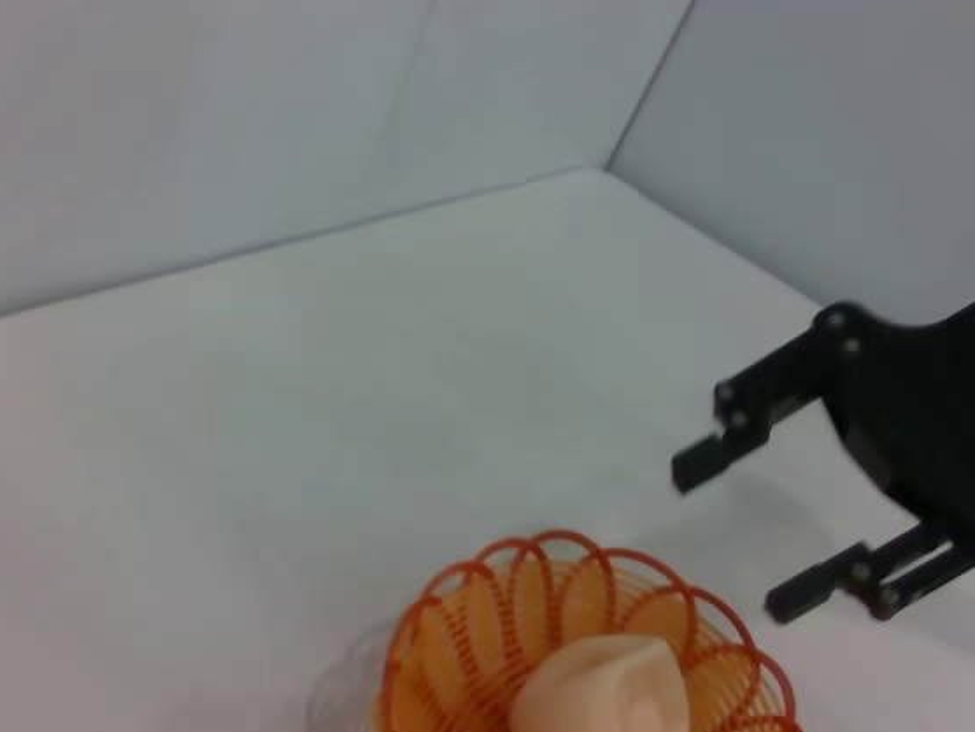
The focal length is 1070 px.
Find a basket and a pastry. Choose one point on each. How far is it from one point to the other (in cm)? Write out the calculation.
Basket: at (449, 648), depth ≈ 37.8 cm
Pastry: at (605, 722), depth ≈ 34.4 cm
Offset in the image plane ≈ 5.1 cm
Depth offset = 37.8 - 34.4 = 3.4 cm
Distance = √(offset in the image plane² + depth offset²) = √(5.1² + 3.4²) = 6.1 cm
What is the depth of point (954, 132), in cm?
79.6
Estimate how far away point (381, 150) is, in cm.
64.1
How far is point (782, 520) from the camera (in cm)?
59.6
